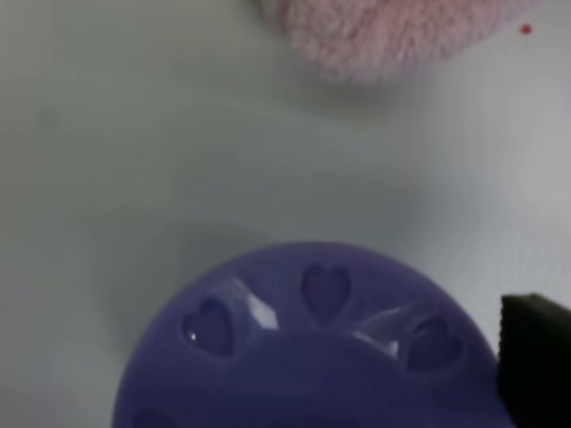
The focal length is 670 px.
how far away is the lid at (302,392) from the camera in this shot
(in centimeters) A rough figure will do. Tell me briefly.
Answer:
Approximately 11 cm.
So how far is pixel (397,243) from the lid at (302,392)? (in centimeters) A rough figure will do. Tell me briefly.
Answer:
6 cm
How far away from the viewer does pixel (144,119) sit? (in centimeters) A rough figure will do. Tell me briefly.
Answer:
16 cm from the camera.
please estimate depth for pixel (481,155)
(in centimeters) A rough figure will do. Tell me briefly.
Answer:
16 cm, roughly.
